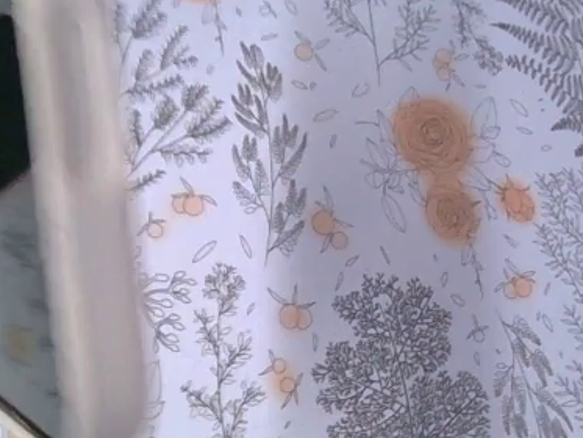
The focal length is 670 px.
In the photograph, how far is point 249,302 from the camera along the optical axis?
0.297m

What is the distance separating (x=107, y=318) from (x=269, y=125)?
240mm

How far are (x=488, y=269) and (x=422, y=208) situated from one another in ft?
0.147

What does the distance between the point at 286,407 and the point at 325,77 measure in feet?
0.530

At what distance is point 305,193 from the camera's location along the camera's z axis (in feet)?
1.045

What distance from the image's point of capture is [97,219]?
9.1 cm

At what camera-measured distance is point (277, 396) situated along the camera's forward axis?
0.288 m

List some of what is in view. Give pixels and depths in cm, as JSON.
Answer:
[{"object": "case", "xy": [60, 186], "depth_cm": 8.8}]

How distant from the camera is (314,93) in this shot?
335 millimetres

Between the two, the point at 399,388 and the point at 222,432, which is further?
the point at 399,388

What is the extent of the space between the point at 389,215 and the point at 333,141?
0.148ft

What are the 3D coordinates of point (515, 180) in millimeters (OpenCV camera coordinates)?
(118, -20, 348)

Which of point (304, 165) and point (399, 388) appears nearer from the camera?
point (399, 388)

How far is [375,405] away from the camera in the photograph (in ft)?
0.973

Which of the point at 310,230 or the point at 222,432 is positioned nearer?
the point at 222,432

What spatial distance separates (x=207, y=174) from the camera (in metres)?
0.310

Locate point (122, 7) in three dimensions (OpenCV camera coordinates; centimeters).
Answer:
(-7.9, -9.9, 32.4)

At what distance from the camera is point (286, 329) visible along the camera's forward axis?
298 millimetres
